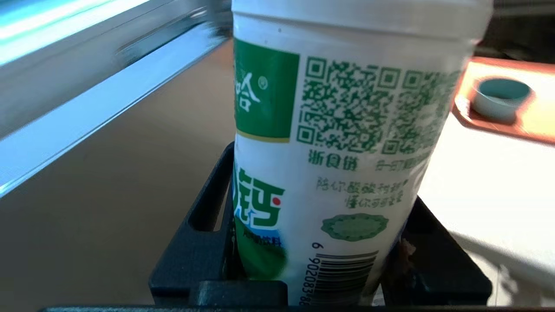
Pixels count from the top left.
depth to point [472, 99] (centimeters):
65
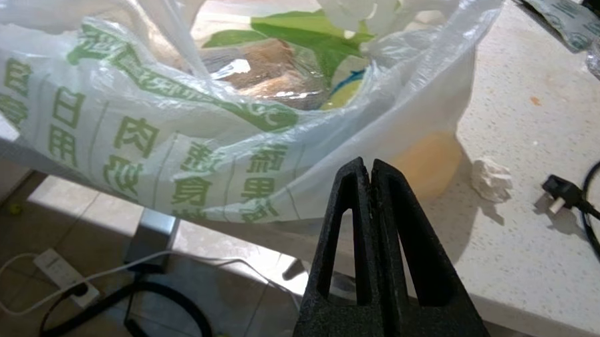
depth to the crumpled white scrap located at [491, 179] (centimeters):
41
